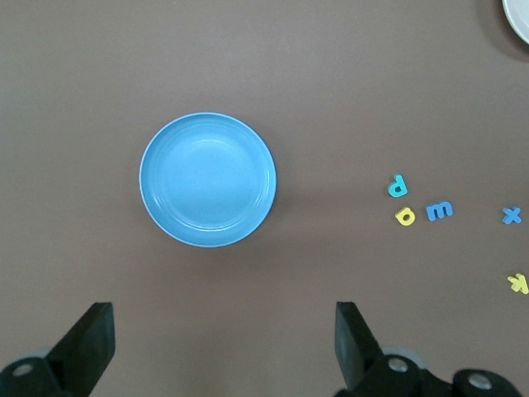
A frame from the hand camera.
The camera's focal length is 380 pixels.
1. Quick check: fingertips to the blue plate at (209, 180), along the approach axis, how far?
Roughly 15.7 in.
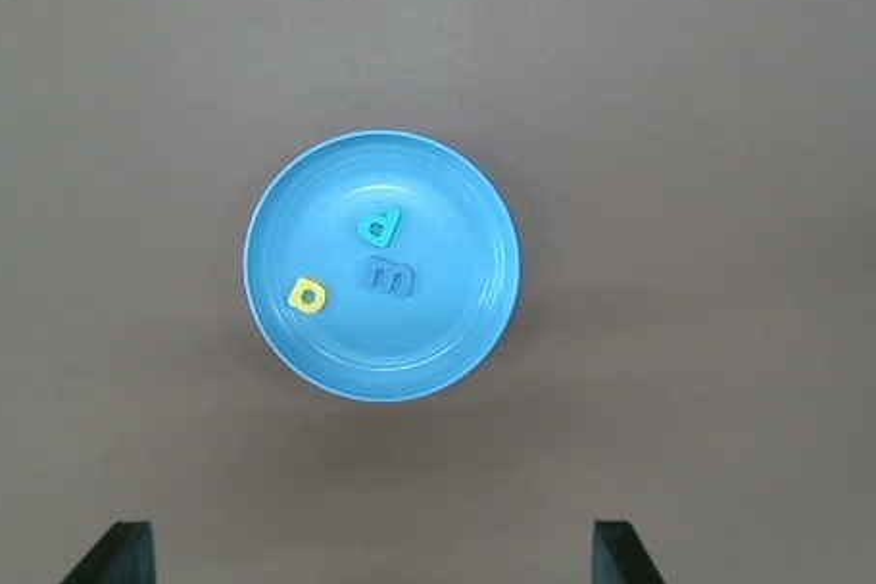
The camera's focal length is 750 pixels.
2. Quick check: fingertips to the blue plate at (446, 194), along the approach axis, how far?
Roughly 15.3 in.
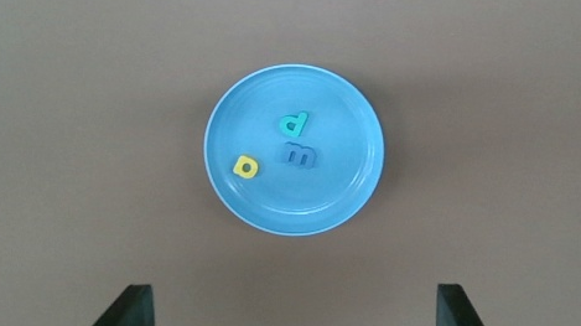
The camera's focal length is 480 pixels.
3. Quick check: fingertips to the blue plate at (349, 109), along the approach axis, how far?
Roughly 14.8 in.
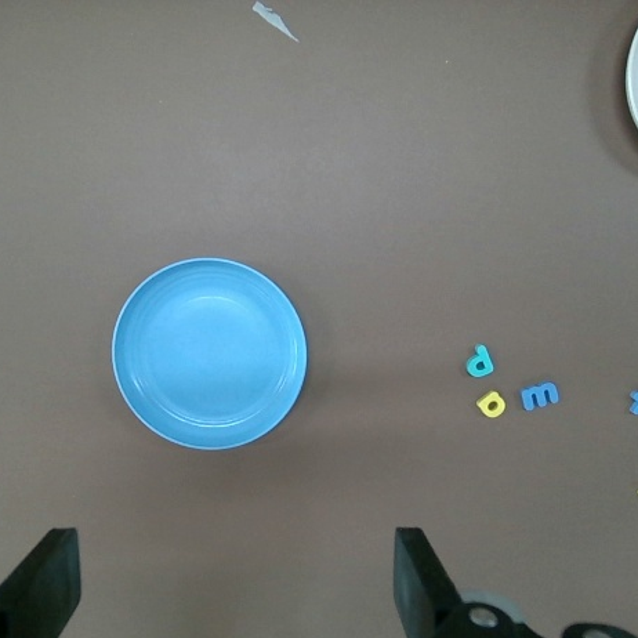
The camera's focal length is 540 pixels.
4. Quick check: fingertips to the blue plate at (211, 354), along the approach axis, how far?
Roughly 15.7 in.
